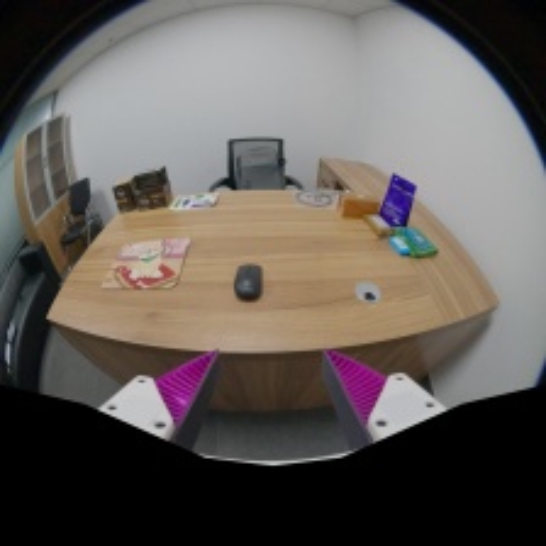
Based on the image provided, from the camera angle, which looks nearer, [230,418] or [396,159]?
[230,418]

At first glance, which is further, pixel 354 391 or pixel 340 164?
pixel 340 164

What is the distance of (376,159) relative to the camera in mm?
1440

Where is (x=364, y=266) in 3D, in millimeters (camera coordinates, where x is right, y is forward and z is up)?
(248, 546, 14)

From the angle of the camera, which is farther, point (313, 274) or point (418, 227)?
point (418, 227)

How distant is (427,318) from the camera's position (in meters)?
0.419

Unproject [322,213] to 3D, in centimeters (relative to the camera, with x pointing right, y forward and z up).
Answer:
(18.4, 75.9, 21.8)

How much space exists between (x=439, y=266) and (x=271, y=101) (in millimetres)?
1802

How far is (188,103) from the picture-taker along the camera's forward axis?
1.335m

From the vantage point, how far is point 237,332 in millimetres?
397

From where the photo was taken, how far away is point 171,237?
62.8 centimetres

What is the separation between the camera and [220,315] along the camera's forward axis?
1.393 feet

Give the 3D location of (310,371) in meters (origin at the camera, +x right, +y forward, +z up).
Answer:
(0.090, 0.470, -0.241)

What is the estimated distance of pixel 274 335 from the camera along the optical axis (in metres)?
0.396

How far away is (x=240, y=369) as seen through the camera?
437mm

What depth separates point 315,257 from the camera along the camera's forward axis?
1.869 ft

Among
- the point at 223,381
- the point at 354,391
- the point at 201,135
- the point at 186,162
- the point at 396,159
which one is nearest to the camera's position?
the point at 354,391

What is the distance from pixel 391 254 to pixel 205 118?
1.866 m

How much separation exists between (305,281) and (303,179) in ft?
5.684

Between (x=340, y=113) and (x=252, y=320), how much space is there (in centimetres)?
199.9

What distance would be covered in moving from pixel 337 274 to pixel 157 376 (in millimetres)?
605

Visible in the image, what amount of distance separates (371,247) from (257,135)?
1.606m

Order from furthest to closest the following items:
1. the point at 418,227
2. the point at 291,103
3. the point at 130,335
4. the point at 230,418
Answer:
the point at 291,103, the point at 230,418, the point at 418,227, the point at 130,335
